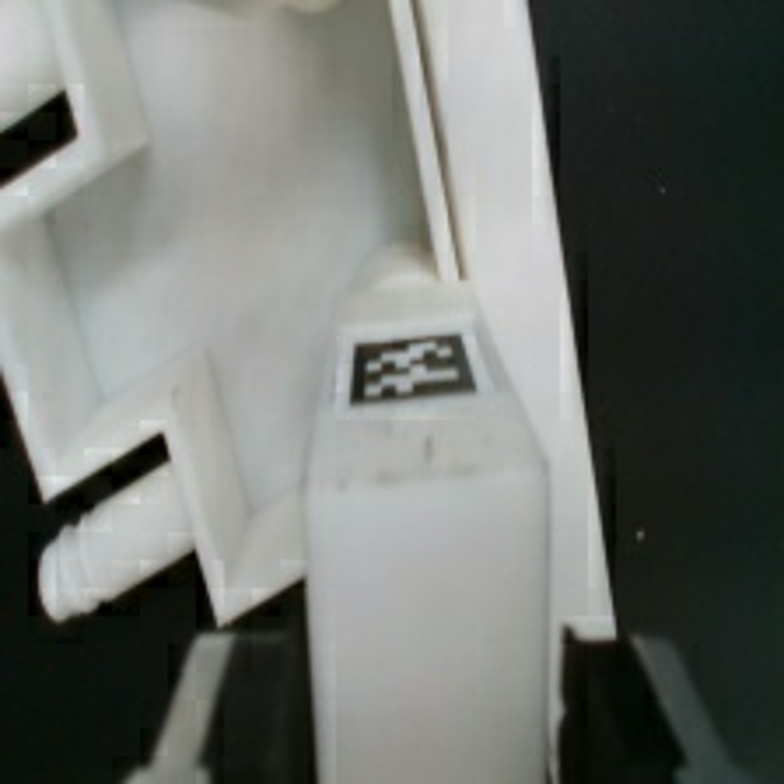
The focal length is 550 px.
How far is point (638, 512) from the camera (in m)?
0.169
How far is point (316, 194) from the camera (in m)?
0.149
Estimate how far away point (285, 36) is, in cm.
14.1
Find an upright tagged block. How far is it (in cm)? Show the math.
Position in the image: (428, 544)
Edge pixels: (309, 523), (547, 523)
Size in the image = 547 - 309 = 238 px
Physical size ~ 3.0 cm
Distance from the camera = focal length * physical size / size in the image = 550 * 3.0 / 238 = 6.9 cm
